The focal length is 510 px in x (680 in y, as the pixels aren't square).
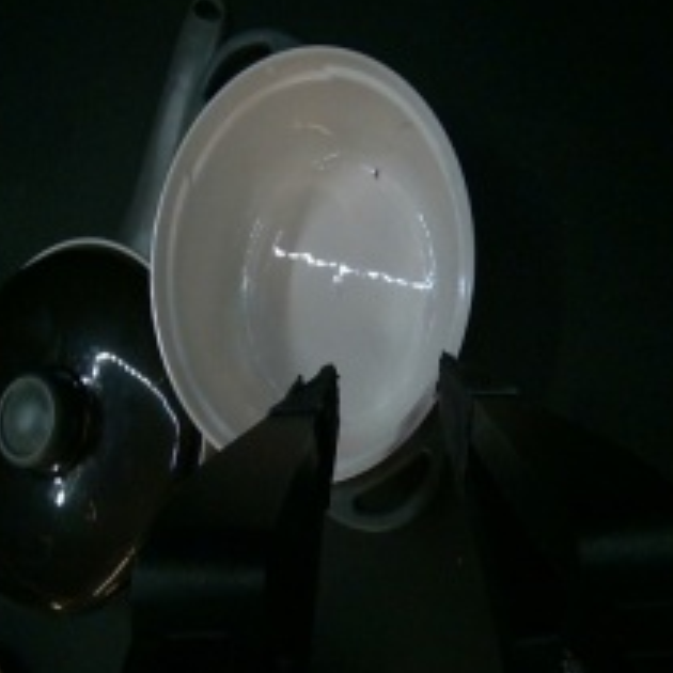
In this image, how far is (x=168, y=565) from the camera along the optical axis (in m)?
0.07

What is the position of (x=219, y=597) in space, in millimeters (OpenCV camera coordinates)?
(-16, 27, 72)

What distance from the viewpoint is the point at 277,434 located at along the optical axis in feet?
0.34

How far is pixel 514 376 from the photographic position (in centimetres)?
26.0

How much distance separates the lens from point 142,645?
0.07 m

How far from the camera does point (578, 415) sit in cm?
25.1

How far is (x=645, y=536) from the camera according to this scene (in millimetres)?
70

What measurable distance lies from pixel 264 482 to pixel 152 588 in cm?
2.2

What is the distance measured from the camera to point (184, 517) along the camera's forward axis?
0.08 m

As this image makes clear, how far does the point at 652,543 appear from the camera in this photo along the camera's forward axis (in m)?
0.07

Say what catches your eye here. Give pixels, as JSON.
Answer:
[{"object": "white bowl", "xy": [306, 190]}, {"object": "glass lid", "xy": [43, 431]}]

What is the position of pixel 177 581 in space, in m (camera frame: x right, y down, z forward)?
(-0.022, 0.026, 0.072)
